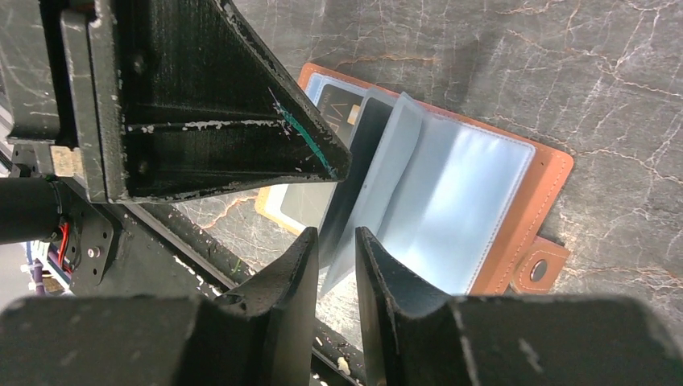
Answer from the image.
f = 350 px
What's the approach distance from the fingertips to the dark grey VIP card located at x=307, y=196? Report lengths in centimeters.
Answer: 5.4 cm more.
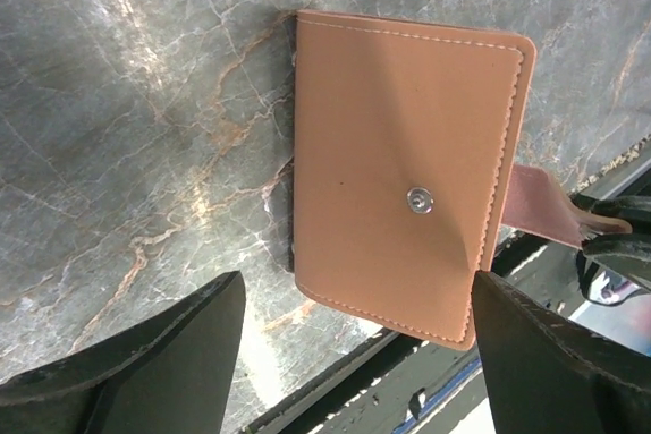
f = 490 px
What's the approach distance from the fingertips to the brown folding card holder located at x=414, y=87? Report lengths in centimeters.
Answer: 4.2 cm more.
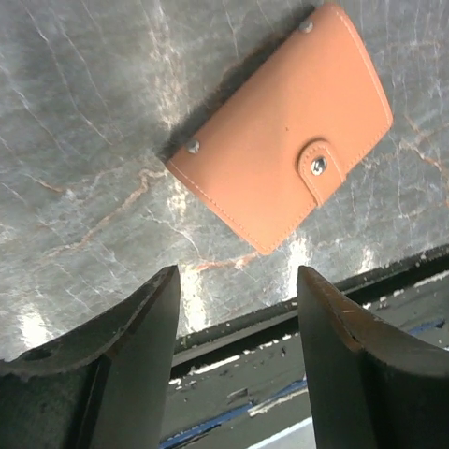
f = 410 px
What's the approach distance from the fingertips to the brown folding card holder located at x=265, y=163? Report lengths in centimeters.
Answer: 6.5 cm more.
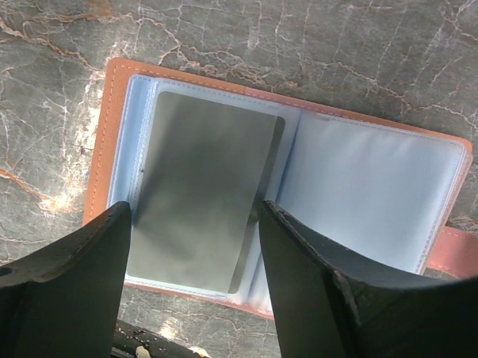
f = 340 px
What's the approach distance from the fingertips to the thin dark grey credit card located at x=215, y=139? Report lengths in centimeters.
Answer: 1.9 cm more.
